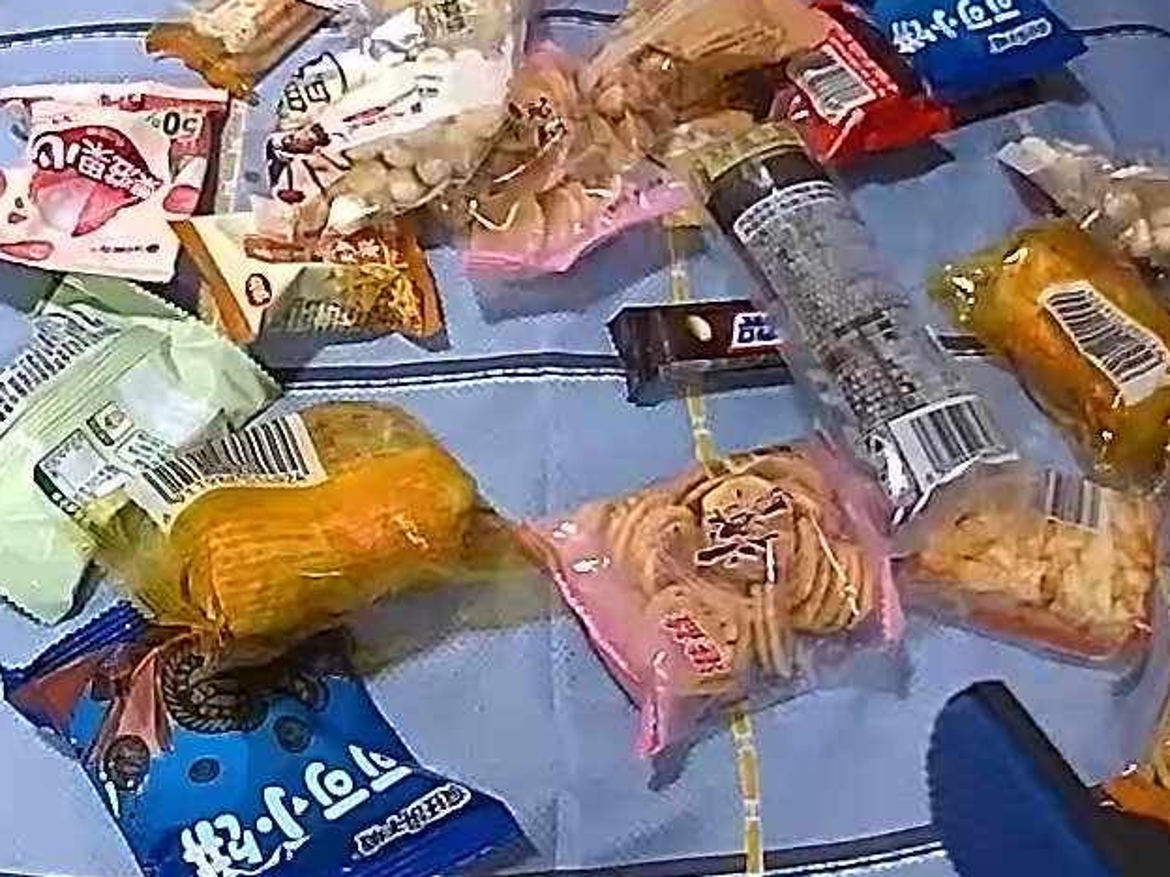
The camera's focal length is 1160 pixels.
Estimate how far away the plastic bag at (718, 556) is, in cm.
33.1
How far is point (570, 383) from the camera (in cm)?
36.6
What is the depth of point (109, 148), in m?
0.384
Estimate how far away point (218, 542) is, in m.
0.284
